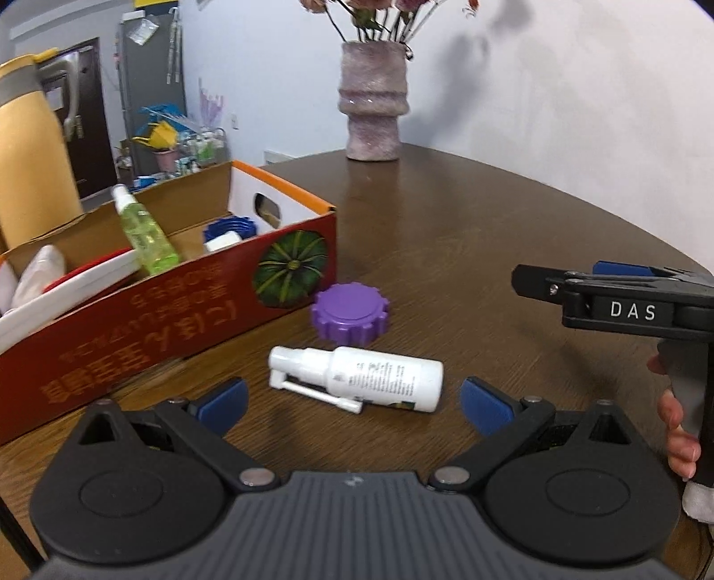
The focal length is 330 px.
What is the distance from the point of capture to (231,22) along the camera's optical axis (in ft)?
4.01

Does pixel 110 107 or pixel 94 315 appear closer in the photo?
pixel 94 315

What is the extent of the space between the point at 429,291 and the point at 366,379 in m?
0.12

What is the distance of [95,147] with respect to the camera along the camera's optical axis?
288.1cm

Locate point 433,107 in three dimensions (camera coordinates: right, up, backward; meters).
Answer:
(0.183, 0.451, -0.685)

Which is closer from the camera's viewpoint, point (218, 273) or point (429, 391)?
point (429, 391)

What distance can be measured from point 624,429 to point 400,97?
2.038ft

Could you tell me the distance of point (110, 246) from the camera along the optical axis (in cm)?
31.3

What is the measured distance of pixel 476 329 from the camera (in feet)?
0.76

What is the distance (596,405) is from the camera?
0.08 metres

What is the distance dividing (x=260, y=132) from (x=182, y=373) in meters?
1.52

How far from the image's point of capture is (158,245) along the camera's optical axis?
0.882 feet

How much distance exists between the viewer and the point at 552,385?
0.19m

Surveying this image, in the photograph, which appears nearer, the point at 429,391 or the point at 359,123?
the point at 429,391

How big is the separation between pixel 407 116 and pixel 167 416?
858 millimetres

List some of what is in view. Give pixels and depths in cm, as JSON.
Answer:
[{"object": "white spray bottle", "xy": [370, 377], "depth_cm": 17.0}]

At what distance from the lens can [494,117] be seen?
0.58 meters

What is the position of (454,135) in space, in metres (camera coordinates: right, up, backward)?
(0.227, 0.372, -0.678)
